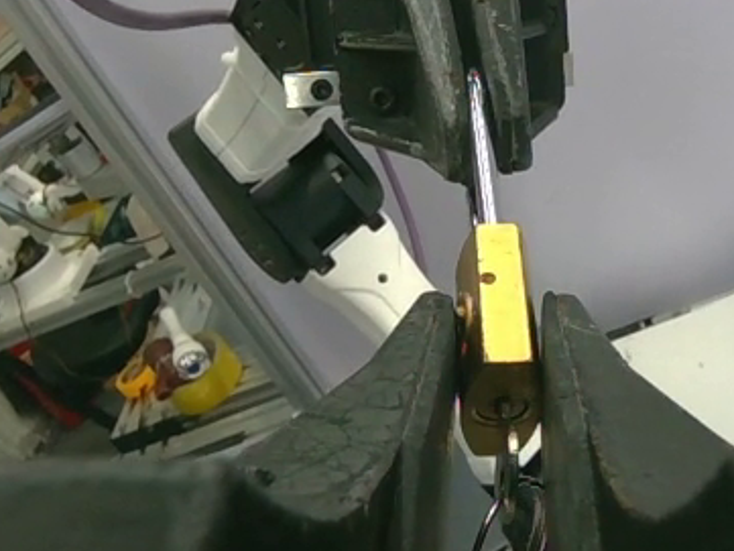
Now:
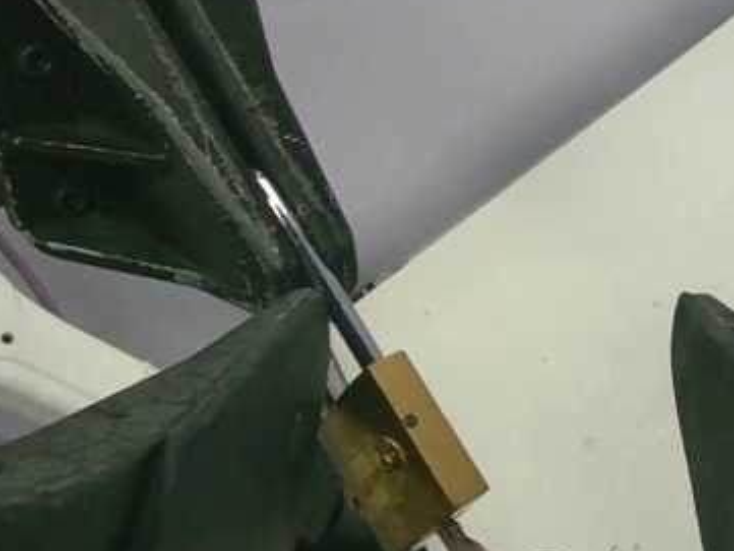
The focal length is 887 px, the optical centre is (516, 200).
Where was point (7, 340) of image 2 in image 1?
[381, 280]
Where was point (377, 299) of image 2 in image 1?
[653, 336]
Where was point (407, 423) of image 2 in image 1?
moved
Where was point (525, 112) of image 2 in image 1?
out of view
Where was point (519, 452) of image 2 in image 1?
out of view
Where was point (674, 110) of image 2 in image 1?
out of view
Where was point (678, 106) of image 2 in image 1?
out of view
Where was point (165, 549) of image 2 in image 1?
on the gripper
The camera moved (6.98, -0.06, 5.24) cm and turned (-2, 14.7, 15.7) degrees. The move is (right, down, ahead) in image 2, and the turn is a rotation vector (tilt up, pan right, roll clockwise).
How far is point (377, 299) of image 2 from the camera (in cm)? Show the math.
Match in image 1: (653, 336)
Lens distortion: small
Without the rotation = (653, 336) rotated by (2, -14.7, -15.7) degrees = (454, 293)
Parallax in x = 454 - 377 = 77 px
Pixels from centre = 454 - 516 = -62 px
Depth = (focal length * move right - pixels from centre * move ahead) / parallax = (887 * 6.98 - (-62) * 5.24) / 77 = (6191.26 - (-324.88)) / 77 = 6516.14 / 77 = 84.6 cm
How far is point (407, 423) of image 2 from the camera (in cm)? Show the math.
Match in image 1: it moved, so can't triangulate
Depth ~ 13.4 cm
